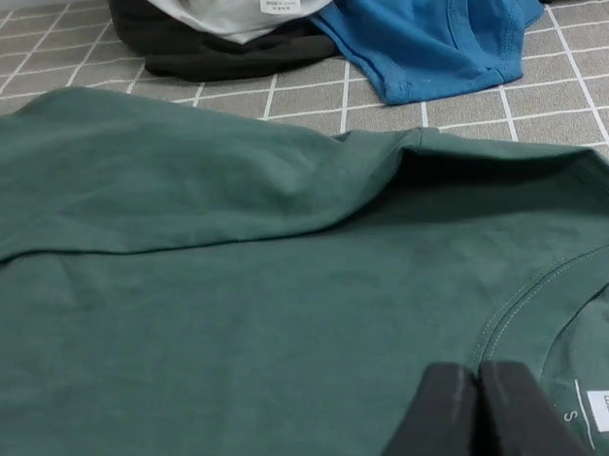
Point (288, 374) and point (553, 200): distance, in centimetres?
15.7 cm

How far off is point (206, 277) from whoever took this picture, in centimetres?
42.0 cm

What's the distance from my viewpoint to point (388, 201), in centimetres?
44.2 cm

How far into the scene is point (288, 374), counting from the camera, in centimetres?
35.6 cm

I'm checking: point (490, 172) further than 56 cm from the camera? Reply YES or NO.
NO

the depth at point (553, 200), in centimetres?
41.7 cm

what is distance of point (75, 44) to the camera
(Unit: centimetres)
71.0 cm

How far back from the lens is point (153, 144), in centimetres?
49.3 cm

